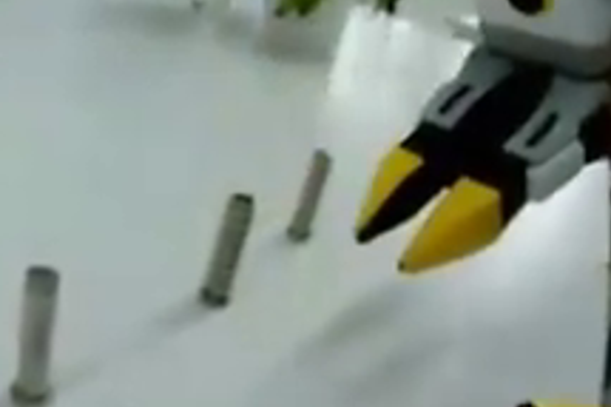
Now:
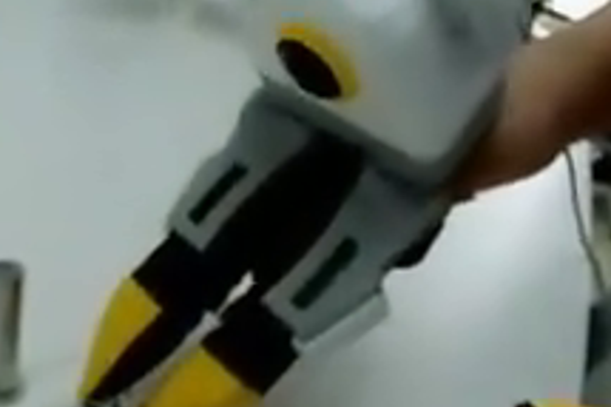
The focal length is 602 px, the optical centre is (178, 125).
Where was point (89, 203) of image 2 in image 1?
[116, 214]
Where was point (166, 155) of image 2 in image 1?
[191, 168]
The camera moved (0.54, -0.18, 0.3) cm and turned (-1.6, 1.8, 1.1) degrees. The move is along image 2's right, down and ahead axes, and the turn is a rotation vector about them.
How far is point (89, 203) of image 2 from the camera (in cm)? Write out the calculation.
Match in image 1: (116, 214)
Lens distortion: small
Without the rotation = (116, 214) rotated by (1.6, -1.8, -1.1) degrees = (99, 199)
Shift in x = 99 − 89 = 10 px
Pixels from centre = 99 − 178 = -79 px
Depth = (focal length × move right − pixels from centre × move ahead) / shift = (602 × 0.54 − (-79) × 0.3) / 10 = (325.08 − (-23.7)) / 10 = 348.78 / 10 = 34.9 cm
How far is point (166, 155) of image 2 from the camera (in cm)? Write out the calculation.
Match in image 1: (191, 168)
Lens distortion: small
Without the rotation = (191, 168) rotated by (1.6, -1.8, -1.1) degrees = (173, 151)
Shift in x = 173 − 166 = 7 px, too small to triangulate
Depth ≈ 44.0 cm
